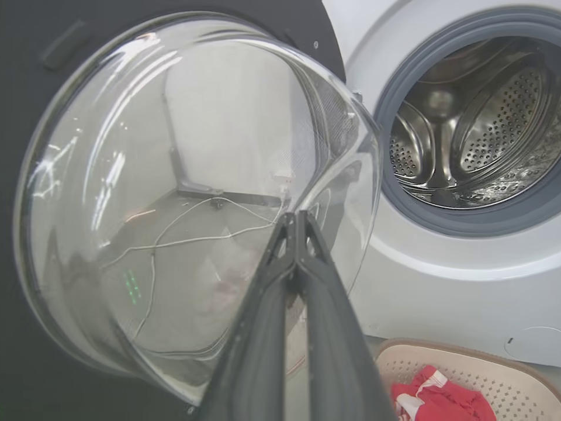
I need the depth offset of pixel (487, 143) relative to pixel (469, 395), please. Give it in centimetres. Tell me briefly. Roughly 25.4 centimetres.
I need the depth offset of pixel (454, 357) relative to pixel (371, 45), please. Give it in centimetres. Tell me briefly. Roughly 9.2 centimetres.
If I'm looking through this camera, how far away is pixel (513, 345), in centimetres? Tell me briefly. Depth: 54.1 centimetres.
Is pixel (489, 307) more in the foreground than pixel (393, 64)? No.
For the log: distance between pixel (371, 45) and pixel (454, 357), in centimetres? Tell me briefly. They're about 53.0 centimetres apart.
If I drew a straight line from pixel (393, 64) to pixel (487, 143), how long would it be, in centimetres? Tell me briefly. Close to 51.2 centimetres.
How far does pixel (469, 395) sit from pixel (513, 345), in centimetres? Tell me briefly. Estimated: 17.2 centimetres.
